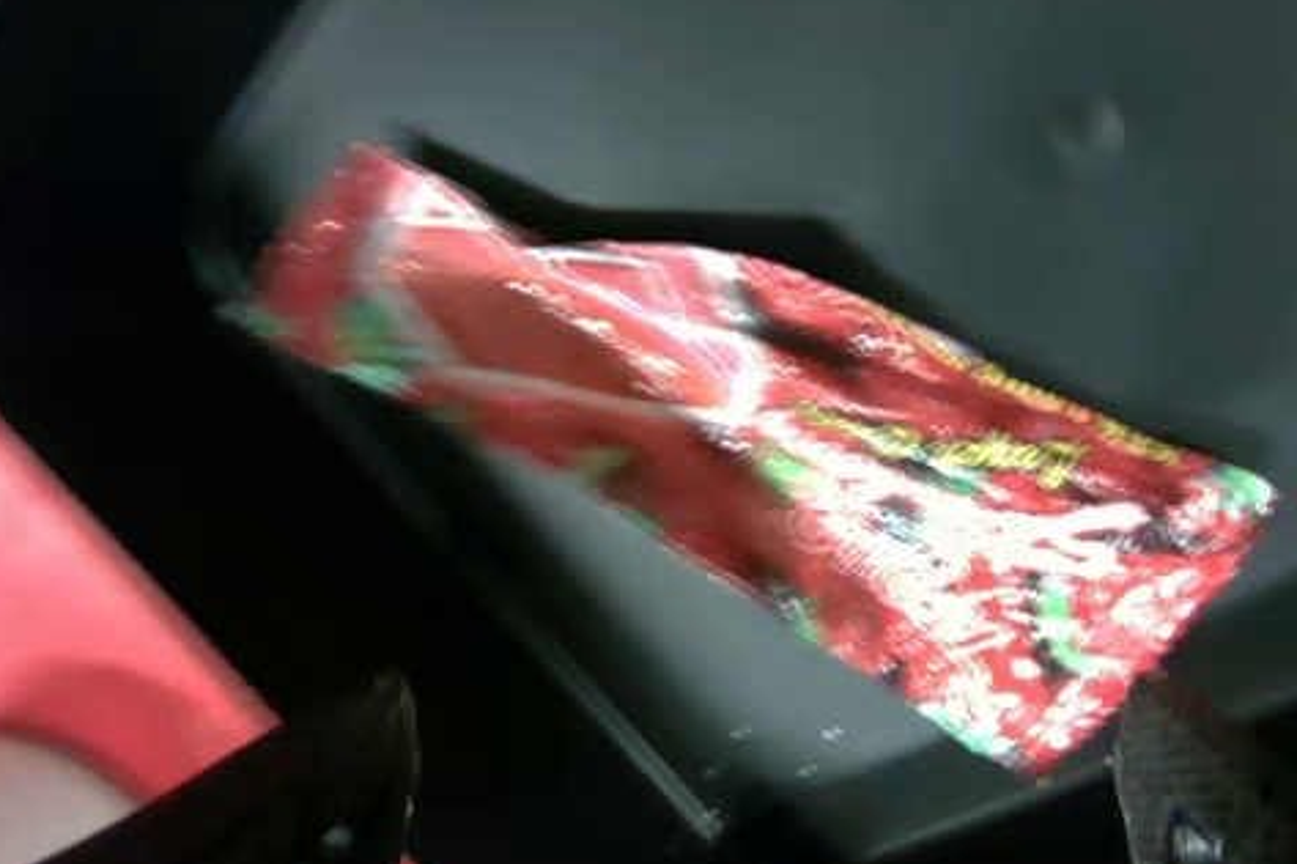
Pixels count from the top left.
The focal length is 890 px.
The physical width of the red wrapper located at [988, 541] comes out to 4.4 cm.
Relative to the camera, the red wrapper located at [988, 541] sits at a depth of 12.2 cm.
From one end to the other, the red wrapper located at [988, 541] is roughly 14.3 cm.
